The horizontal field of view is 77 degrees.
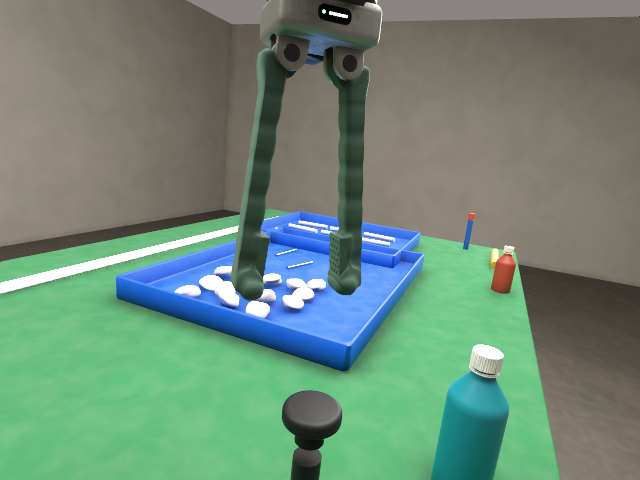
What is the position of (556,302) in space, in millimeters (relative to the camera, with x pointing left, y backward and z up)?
(-2026, -3450, -535)

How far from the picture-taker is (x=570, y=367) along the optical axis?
7.655ft

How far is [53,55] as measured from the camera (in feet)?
11.517

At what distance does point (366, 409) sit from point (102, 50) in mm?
4481

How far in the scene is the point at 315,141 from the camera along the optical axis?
5.379 meters

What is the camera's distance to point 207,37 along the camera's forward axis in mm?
5184

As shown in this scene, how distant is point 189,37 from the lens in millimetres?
4904

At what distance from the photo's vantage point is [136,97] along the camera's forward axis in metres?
4.366

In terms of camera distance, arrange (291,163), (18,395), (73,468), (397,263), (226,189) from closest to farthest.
(73,468) → (18,395) → (397,263) → (291,163) → (226,189)

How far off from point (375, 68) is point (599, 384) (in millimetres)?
4049

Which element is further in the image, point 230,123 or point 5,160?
point 230,123

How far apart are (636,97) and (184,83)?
4917 mm

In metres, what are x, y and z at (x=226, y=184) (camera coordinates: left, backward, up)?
(1.408, -6.066, 0.836)

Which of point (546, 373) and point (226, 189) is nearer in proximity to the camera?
point (546, 373)

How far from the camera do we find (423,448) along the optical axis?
0.542 m

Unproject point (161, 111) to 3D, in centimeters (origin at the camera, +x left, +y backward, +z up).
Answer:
(185.6, -471.6, 150.5)

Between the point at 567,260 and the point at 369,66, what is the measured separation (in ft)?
10.514

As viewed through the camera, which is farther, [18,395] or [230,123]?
[230,123]

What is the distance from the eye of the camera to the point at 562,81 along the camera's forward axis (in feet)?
13.711

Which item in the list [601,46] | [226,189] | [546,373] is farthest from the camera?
[226,189]

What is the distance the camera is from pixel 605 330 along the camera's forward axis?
294.2 cm

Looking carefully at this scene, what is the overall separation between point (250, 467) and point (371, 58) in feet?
16.809

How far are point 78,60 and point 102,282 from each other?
3.661 metres
